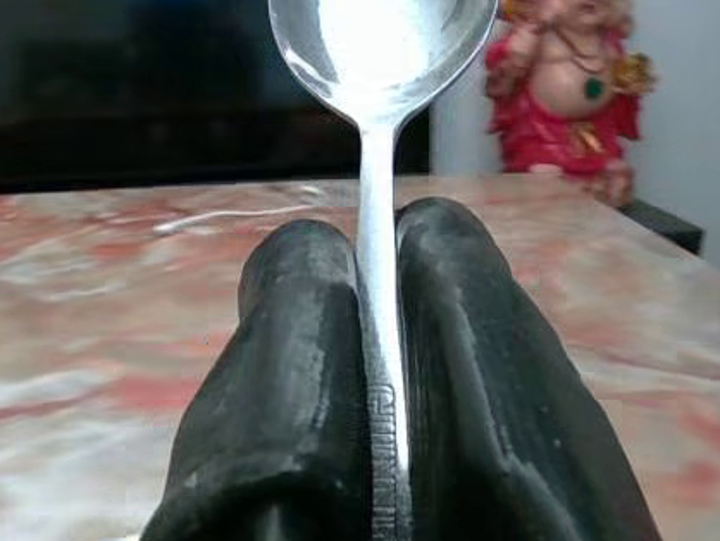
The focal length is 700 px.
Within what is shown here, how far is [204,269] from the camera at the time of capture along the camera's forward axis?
596mm

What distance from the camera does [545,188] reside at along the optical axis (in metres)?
0.895

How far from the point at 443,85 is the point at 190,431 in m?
0.080

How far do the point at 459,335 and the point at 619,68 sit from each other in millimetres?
1354

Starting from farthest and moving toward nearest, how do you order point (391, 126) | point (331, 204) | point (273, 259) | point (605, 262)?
point (331, 204) → point (605, 262) → point (391, 126) → point (273, 259)

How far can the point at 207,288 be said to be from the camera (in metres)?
0.557

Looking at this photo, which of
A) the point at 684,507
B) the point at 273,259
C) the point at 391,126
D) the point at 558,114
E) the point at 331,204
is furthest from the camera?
the point at 558,114

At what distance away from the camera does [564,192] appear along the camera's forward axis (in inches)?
34.61

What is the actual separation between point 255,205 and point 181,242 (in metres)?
0.146

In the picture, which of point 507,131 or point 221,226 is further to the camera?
point 507,131

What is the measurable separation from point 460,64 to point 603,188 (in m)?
1.276

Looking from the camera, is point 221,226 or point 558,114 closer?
point 221,226

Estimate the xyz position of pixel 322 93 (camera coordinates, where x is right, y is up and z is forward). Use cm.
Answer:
(-0.7, 3.1, 12.5)

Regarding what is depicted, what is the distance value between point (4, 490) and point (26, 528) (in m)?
0.034

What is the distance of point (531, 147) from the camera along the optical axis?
1312 millimetres

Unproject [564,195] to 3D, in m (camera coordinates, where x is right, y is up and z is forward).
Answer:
(0.250, 0.091, 0.863)

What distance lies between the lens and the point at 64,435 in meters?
0.361

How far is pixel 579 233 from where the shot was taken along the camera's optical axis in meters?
0.709

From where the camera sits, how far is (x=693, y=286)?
1.868 ft

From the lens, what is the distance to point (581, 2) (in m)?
1.248

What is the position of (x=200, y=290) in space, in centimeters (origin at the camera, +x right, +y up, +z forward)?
(-12.9, -1.7, 55.3)

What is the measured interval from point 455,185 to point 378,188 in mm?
808

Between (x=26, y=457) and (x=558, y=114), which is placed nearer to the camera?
(x=26, y=457)
